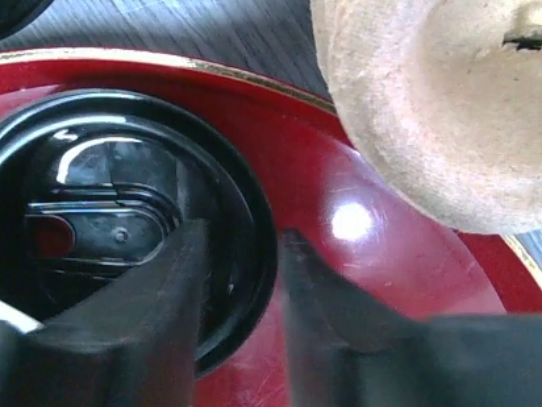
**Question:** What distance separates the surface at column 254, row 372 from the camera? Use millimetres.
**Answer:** About 178 millimetres from the camera.

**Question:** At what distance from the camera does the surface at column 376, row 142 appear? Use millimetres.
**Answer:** The depth is 75 millimetres.

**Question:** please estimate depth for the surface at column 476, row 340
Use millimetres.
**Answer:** Roughly 34 millimetres.

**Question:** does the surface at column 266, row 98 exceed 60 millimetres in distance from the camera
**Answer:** Yes

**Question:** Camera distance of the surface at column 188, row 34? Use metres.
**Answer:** I'd say 0.142 metres.

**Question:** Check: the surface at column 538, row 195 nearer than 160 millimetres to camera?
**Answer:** Yes

